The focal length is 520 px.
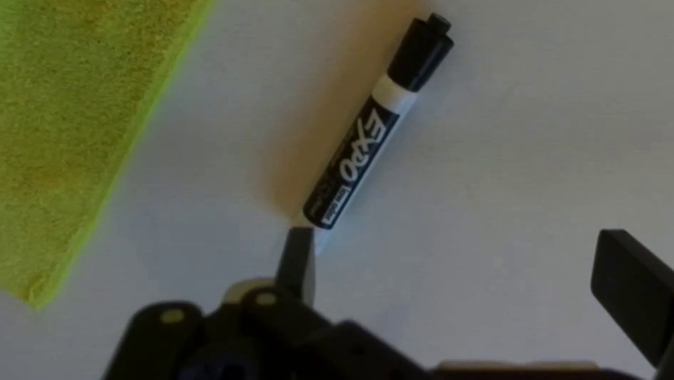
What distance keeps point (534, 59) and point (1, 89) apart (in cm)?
24.7

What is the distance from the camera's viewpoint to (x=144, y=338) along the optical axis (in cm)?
10.3

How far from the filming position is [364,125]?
0.213 m

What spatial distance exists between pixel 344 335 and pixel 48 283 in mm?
278

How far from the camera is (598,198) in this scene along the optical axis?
22.4 cm

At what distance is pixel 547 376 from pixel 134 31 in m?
0.213

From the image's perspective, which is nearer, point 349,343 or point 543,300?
point 349,343

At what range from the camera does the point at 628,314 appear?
139 mm

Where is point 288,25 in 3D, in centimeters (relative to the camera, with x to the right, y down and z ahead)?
(-2.0, -6.8, 21.7)

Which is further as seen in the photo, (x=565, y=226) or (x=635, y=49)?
(x=565, y=226)

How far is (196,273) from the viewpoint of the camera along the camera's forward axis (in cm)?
29.1

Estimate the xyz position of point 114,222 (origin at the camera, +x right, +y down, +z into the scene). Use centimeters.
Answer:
(-11.8, 1.7, 28.5)

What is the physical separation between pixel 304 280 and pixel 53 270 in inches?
9.35

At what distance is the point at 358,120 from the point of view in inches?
8.47

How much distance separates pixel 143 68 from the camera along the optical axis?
0.779ft

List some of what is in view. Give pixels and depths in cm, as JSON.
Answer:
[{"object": "marker", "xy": [367, 134], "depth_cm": 21.4}, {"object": "yellow-green towel", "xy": [39, 92], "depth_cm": 25.4}]

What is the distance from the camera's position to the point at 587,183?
221 millimetres

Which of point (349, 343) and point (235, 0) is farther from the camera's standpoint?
point (235, 0)
